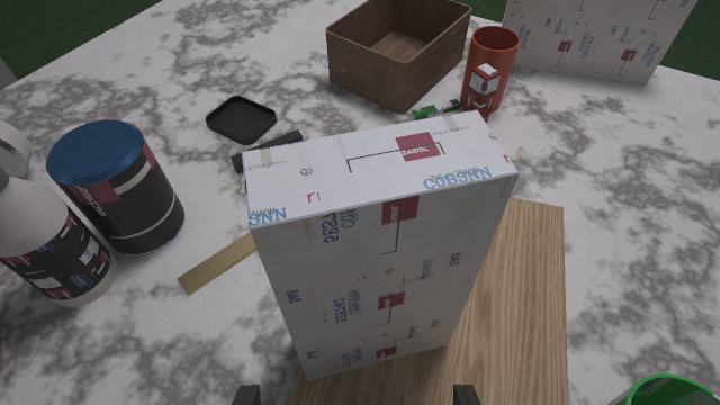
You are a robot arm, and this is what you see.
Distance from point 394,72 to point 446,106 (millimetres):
83 millimeters
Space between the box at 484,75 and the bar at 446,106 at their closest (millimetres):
18 millimeters
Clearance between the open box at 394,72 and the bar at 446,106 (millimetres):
7 millimeters
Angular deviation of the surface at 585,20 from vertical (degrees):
0 deg
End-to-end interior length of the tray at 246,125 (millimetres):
70 millimeters
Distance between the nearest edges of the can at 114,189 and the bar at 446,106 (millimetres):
282 millimeters
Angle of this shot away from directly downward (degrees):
39 deg
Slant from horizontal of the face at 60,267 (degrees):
90 deg
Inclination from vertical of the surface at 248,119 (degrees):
90 deg
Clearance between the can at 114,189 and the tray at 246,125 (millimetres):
100 millimeters
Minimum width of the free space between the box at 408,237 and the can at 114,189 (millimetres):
157 millimeters
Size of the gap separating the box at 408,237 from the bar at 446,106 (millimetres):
233 millimeters
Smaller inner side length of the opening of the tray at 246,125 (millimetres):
57 millimeters
